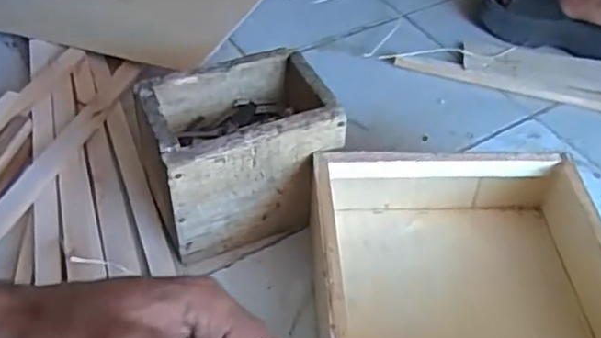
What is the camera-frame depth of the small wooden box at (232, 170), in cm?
71.5
